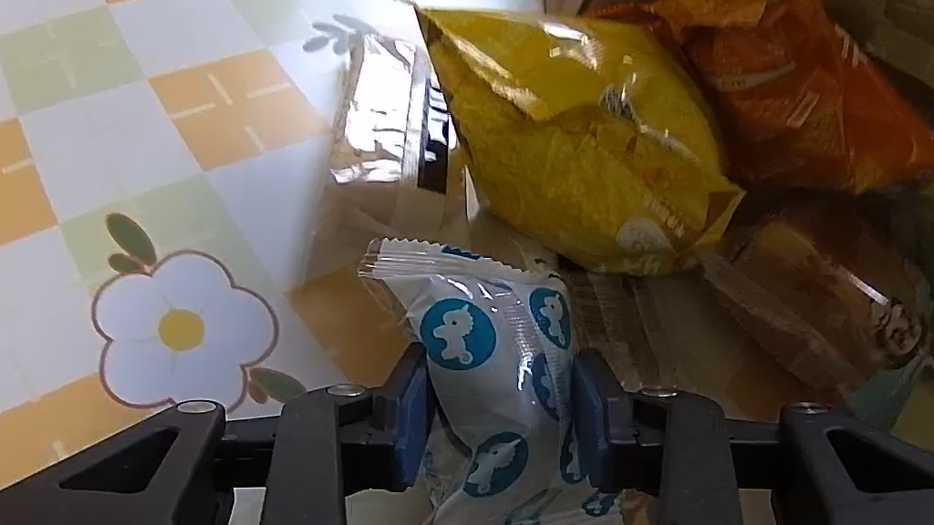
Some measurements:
**Question:** If the orange bag at (809, 112) were shoved to the right across the picture, would it head toward the middle or the edge?
**Answer:** The edge

**Question:** After a vertical flip (top swapped with bottom), which half of the image would the part of the orange bag at (809, 112) be in, left or right?
**Answer:** Right

